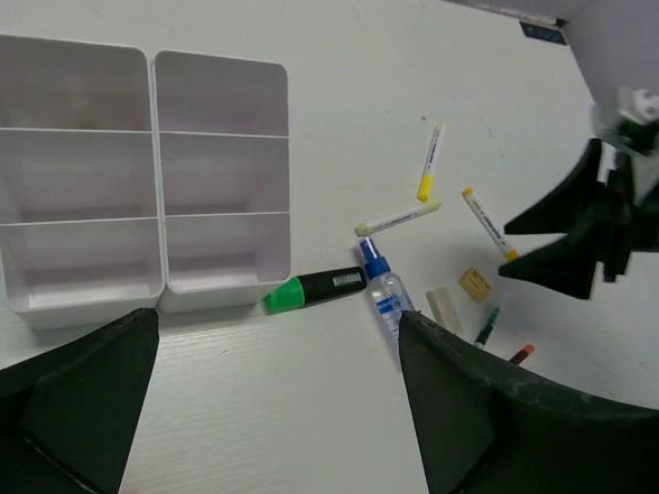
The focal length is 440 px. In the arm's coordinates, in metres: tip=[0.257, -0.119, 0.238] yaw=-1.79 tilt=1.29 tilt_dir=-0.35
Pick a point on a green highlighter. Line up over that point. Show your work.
Green highlighter: at (315, 290)
Going straight down, the gripper lands at: (172, 390)
Error right in the picture ≈ 0.116 m
Error up in the picture ≈ 0.092 m
Picture right, in the arm's axes = (cos(yaw), sin(yaw)) = (cos(-1.79), sin(-1.79)) = (-0.217, -0.976)
Picture up, in the arm's axes = (-sin(yaw), cos(yaw)) = (0.976, -0.217)
Move = error right × picture right + error up × picture up = 0.116 × (-0.217, -0.976) + 0.092 × (0.976, -0.217) = (0.065, -0.133) m
Goal = tip + move = (0.257, -0.119) + (0.065, -0.133) = (0.322, -0.252) m
Distance to move = √(0.065² + (-0.133)²) = 0.148 m
Lined up before the move (within 0.02 m)? 0.148 ≥ 0.02, so no
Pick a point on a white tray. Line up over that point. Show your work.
White tray: at (154, 165)
Going straight down, the gripper lands at: (172, 390)
Error right in the picture ≈ -0.041 m
Error up in the picture ≈ 0.129 m
Picture right, in the arm's axes = (cos(yaw), sin(yaw)) = (cos(-1.79), sin(-1.79)) = (-0.217, -0.976)
Picture up, in the arm's axes = (-sin(yaw), cos(yaw)) = (0.976, -0.217)
Move = error right × picture right + error up × picture up = -0.041 × (-0.217, -0.976) + 0.129 × (0.976, -0.217) = (0.135, 0.012) m
Goal = tip + move = (0.257, -0.119) + (0.135, 0.012) = (0.392, -0.107) m
Distance to move = √(0.135² + 0.012²) = 0.136 m
Lined up before the move (within 0.02 m)? 0.136 ≥ 0.02, so no
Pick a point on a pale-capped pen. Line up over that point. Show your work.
Pale-capped pen: at (398, 218)
Going straight down, the gripper lands at: (172, 390)
Error right in the picture ≈ 0.222 m
Error up in the picture ≈ 0.191 m
Picture right, in the arm's axes = (cos(yaw), sin(yaw)) = (cos(-1.79), sin(-1.79)) = (-0.217, -0.976)
Picture up, in the arm's axes = (-sin(yaw), cos(yaw)) = (0.976, -0.217)
Move = error right × picture right + error up × picture up = 0.222 × (-0.217, -0.976) + 0.191 × (0.976, -0.217) = (0.138, -0.258) m
Goal = tip + move = (0.257, -0.119) + (0.138, -0.258) = (0.395, -0.377) m
Distance to move = √(0.138² + (-0.258)²) = 0.293 m
Lined up before the move (within 0.02 m)? 0.293 ≥ 0.02, so no
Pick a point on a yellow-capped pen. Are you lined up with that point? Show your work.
Yellow-capped pen: at (429, 161)
Going straight down, the gripper lands at: (172, 390)
Error right in the picture ≈ 0.274 m
Error up in the picture ≈ 0.278 m
Picture right, in the arm's axes = (cos(yaw), sin(yaw)) = (cos(-1.79), sin(-1.79)) = (-0.217, -0.976)
Picture up, in the arm's axes = (-sin(yaw), cos(yaw)) = (0.976, -0.217)
Move = error right × picture right + error up × picture up = 0.274 × (-0.217, -0.976) + 0.278 × (0.976, -0.217) = (0.212, -0.328) m
Goal = tip + move = (0.257, -0.119) + (0.212, -0.328) = (0.469, -0.447) m
Distance to move = √(0.212² + (-0.328)²) = 0.391 m
Lined up (within 0.02 m)? 0.391 ≥ 0.02, so no
